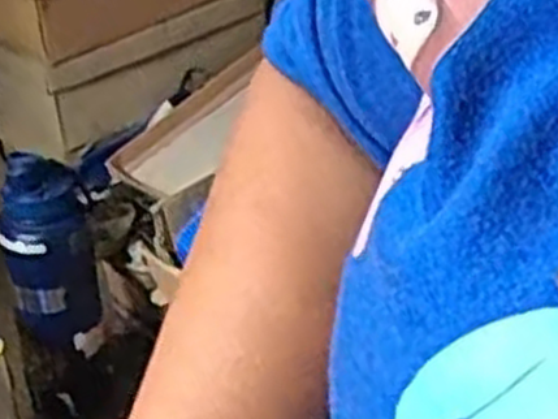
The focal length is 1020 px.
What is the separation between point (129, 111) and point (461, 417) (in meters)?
1.041

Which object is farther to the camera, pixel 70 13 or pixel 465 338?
pixel 70 13

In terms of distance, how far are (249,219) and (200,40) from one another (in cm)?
92.3

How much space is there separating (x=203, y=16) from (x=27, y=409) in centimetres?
50.4

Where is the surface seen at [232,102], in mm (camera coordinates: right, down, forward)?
(-57, -131, 1233)

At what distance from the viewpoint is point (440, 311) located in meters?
0.169

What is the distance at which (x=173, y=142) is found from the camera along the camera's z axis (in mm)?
1200

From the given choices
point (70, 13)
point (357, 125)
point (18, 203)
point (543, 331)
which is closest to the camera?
point (543, 331)

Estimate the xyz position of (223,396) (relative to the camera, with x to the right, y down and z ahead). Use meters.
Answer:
(-0.017, 0.054, 0.299)

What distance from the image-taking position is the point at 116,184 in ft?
3.672

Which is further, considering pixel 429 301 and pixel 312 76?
pixel 312 76

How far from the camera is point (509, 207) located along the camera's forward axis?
0.169m

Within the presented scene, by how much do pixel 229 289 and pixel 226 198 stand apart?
3.2cm

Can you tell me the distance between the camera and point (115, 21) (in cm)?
112.8

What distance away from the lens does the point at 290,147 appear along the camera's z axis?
0.328m

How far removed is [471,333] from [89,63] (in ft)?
3.284

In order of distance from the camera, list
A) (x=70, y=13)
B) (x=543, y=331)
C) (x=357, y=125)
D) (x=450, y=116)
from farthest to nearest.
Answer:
(x=70, y=13)
(x=357, y=125)
(x=450, y=116)
(x=543, y=331)

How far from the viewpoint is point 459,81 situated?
0.603 ft

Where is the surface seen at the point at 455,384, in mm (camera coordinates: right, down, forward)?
(27, 27, 163)

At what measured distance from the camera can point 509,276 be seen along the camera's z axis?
0.537 feet

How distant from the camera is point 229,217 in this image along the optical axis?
32.6cm

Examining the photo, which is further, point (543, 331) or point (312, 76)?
point (312, 76)

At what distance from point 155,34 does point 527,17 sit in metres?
1.022
